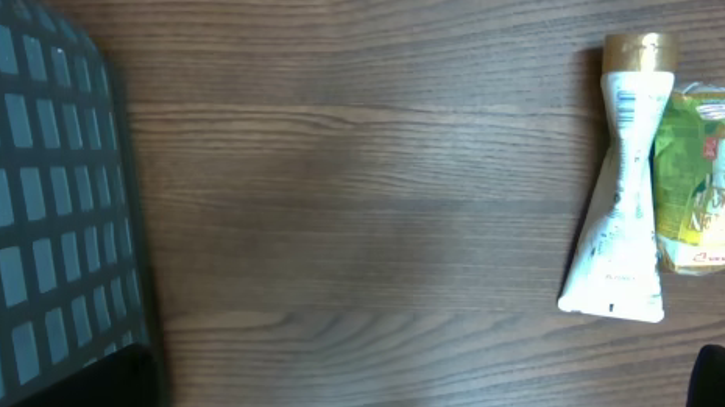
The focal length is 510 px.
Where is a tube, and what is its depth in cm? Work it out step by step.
Position in the image: (611, 279)
Opposite edges: (610, 315), (625, 34)
Apparent size = √((625 - 610)² + (315 - 34)²) = 281 px
True size ≈ 20.4 cm
Depth = focal length · true size / apparent size = 510 · 20.4 / 281 = 37.0 cm
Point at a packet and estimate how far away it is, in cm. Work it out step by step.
Position in the image: (710, 109)
Opposite edges: (695, 273), (708, 84)
Apparent size = √((708 - 695)² + (273 - 84)²) = 189 px
True size ≈ 13.3 cm
Depth = focal length · true size / apparent size = 510 · 13.3 / 189 = 35.9 cm
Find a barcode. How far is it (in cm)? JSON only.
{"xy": [625, 97], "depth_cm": 33.9}
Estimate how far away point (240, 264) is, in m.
0.400
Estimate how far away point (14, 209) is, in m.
0.239
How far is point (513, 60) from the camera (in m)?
0.388
